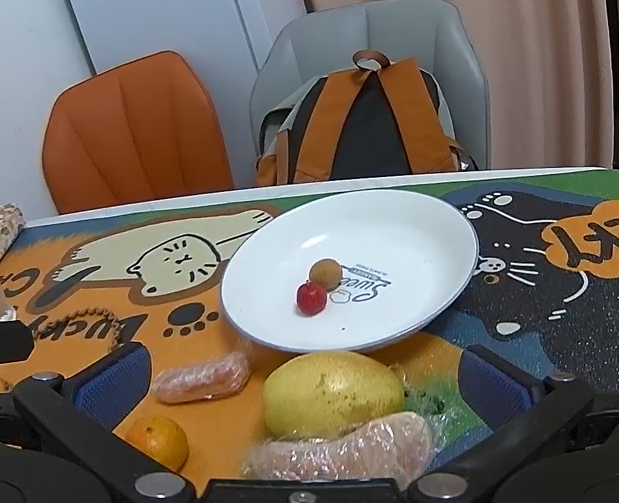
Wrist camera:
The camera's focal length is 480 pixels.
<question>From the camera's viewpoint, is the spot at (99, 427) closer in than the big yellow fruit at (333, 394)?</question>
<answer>yes</answer>
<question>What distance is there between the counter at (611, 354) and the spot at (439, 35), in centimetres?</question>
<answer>About 66.7 cm, straight-line.</answer>
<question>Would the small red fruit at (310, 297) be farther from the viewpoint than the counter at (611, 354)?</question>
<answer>yes</answer>
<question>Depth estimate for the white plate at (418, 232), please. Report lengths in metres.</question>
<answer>The depth is 0.414 m.</answer>
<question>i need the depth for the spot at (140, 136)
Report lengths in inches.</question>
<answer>About 45.3 in from the camera.</answer>
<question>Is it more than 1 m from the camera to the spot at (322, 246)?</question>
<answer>no</answer>
